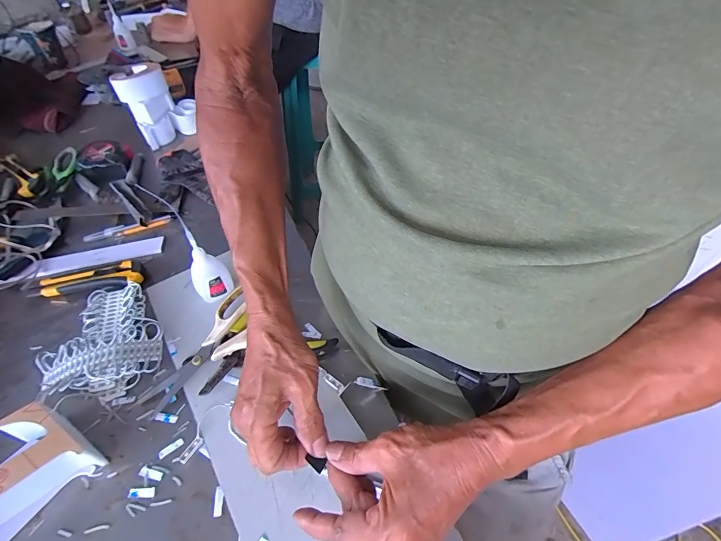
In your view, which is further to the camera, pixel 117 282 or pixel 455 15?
pixel 117 282

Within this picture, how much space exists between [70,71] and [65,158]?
1.610ft

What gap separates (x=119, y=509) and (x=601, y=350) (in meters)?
0.443

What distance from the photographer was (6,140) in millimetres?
858

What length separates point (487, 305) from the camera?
24.8cm

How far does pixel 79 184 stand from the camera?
694mm

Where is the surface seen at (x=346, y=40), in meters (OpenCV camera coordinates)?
(-0.007, -0.123, 0.208)

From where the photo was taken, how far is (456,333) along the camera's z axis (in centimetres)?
26.4

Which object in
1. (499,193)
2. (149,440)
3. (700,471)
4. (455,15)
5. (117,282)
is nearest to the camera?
(455,15)

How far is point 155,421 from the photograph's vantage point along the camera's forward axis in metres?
0.416

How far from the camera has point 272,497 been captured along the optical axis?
36.2 centimetres

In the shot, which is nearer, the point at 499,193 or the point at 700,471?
the point at 499,193

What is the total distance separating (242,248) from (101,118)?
82.0 centimetres

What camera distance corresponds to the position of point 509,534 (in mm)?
447

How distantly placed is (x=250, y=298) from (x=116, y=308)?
10.55 inches

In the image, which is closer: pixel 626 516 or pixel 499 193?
pixel 499 193

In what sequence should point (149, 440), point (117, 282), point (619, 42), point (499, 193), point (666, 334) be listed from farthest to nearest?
point (117, 282)
point (149, 440)
point (666, 334)
point (499, 193)
point (619, 42)

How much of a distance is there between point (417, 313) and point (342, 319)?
16.4 centimetres

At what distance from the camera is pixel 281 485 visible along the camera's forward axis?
36.9 cm

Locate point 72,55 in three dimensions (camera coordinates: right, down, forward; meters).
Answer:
(-0.826, -0.616, 1.113)

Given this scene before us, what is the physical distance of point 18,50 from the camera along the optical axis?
1.089 m

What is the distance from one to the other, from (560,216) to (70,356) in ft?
1.659

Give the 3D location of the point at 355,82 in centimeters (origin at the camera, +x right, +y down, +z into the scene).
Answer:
(-0.3, -11.1, 22.9)
